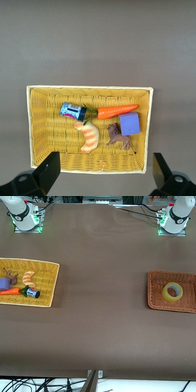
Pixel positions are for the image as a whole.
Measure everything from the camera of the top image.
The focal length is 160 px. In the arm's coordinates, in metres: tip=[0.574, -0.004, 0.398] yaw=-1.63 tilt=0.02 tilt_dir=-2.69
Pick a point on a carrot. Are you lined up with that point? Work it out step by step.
Carrot: pixel (115, 111)
Where the gripper would land: (113, 101)
Error right in the picture ≈ 0.008 m
Error up in the picture ≈ -0.031 m
Picture right, in the arm's axes = (cos(yaw), sin(yaw)) = (cos(-1.63), sin(-1.63)) = (-0.059, -0.998)
Picture up, in the arm's axes = (-sin(yaw), cos(yaw)) = (0.998, -0.059)
Move = error right × picture right + error up × picture up = 0.008 × (-0.059, -0.998) + (-0.031) × (0.998, -0.059) = (-0.031, -0.006) m
Goal = tip + move = (0.574, -0.004) + (-0.031, -0.006) = (0.543, -0.010) m
Length of the move = √((-0.031)² + (-0.006)²) = 0.032 m
Lined up (within 0.02 m)? 0.032 ≥ 0.02, so no
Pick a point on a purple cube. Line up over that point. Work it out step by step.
Purple cube: pixel (129, 123)
Where the gripper would land: (113, 101)
Error right in the picture ≈ 0.051 m
Error up in the picture ≈ -0.065 m
Picture right, in the arm's axes = (cos(yaw), sin(yaw)) = (cos(-1.63), sin(-1.63)) = (-0.059, -0.998)
Picture up, in the arm's axes = (-sin(yaw), cos(yaw)) = (0.998, -0.059)
Move = error right × picture right + error up × picture up = 0.051 × (-0.059, -0.998) + (-0.065) × (0.998, -0.059) = (-0.068, -0.047) m
Goal = tip + move = (0.574, -0.004) + (-0.068, -0.047) = (0.506, -0.051) m
Length of the move = √((-0.068)² + (-0.047)²) = 0.083 m
Already lined up (within 0.02 m)? 0.083 ≥ 0.02, so no
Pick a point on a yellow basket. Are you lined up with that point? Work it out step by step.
Yellow basket: pixel (89, 87)
Where the gripper would land: (113, 101)
Error right in the picture ≈ -0.070 m
Error up in the picture ≈ 0.051 m
Picture right, in the arm's axes = (cos(yaw), sin(yaw)) = (cos(-1.63), sin(-1.63)) = (-0.059, -0.998)
Picture up, in the arm's axes = (-sin(yaw), cos(yaw)) = (0.998, -0.059)
Move = error right × picture right + error up × picture up = -0.070 × (-0.059, -0.998) + 0.051 × (0.998, -0.059) = (0.055, 0.067) m
Goal = tip + move = (0.574, -0.004) + (0.055, 0.067) = (0.629, 0.063) m
Length of the move = √(0.055² + 0.067²) = 0.087 m
Lined up (within 0.02 m)? 0.087 ≥ 0.02, so no
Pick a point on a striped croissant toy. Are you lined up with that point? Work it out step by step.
Striped croissant toy: pixel (89, 137)
Where the gripper would land: (113, 101)
Error right in the picture ≈ -0.082 m
Error up in the picture ≈ -0.116 m
Picture right, in the arm's axes = (cos(yaw), sin(yaw)) = (cos(-1.63), sin(-1.63)) = (-0.059, -0.998)
Picture up, in the arm's axes = (-sin(yaw), cos(yaw)) = (0.998, -0.059)
Move = error right × picture right + error up × picture up = -0.082 × (-0.059, -0.998) + (-0.116) × (0.998, -0.059) = (-0.111, 0.089) m
Goal = tip + move = (0.574, -0.004) + (-0.111, 0.089) = (0.463, 0.085) m
Length of the move = √((-0.111)² + 0.089²) = 0.142 m
Lined up (within 0.02 m)? 0.142 ≥ 0.02, so no
